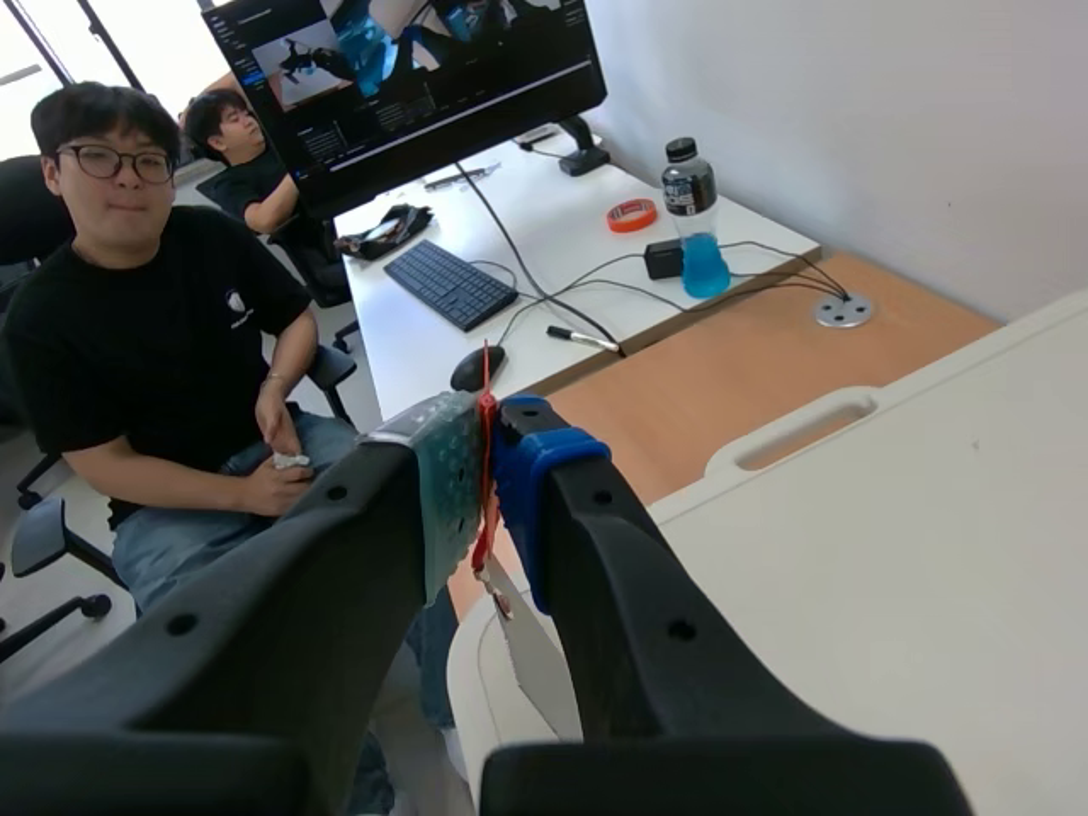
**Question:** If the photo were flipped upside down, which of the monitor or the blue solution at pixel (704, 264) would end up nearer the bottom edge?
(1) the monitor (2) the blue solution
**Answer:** (1)

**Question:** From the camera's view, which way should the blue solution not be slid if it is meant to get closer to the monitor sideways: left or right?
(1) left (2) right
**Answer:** (2)

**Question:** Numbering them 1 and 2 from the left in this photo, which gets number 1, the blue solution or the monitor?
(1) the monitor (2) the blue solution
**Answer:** (1)

